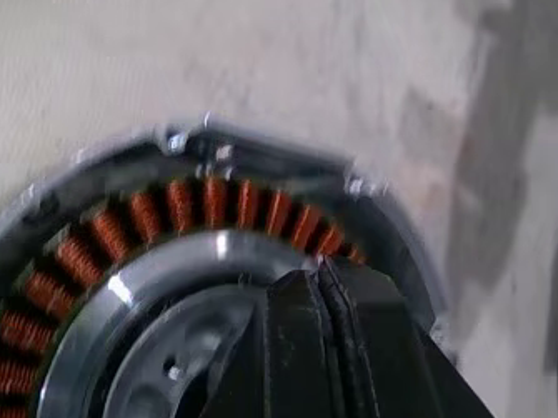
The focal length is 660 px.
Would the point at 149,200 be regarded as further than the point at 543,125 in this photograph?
No

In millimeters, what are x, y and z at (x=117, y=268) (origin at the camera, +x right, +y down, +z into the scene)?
(-25, 9, 99)

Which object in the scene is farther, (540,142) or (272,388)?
(540,142)

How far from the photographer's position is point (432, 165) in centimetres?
16.3

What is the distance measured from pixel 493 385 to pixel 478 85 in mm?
78

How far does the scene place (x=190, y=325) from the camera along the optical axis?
0.10 meters

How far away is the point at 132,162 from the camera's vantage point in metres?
0.10

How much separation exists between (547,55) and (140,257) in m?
0.14

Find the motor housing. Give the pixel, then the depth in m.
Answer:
[64,412], 0.095 m

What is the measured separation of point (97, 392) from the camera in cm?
9.8

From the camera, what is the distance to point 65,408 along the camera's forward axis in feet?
0.31

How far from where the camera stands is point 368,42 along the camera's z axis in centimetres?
15.5

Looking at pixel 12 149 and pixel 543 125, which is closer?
pixel 12 149

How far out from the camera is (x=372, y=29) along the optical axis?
0.16 m

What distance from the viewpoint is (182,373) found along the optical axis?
0.10 metres

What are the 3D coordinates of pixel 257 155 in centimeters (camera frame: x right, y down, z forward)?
(-0.4, -0.9, 11.6)

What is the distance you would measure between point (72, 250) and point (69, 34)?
4.3 cm

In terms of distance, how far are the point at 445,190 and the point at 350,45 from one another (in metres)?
0.04
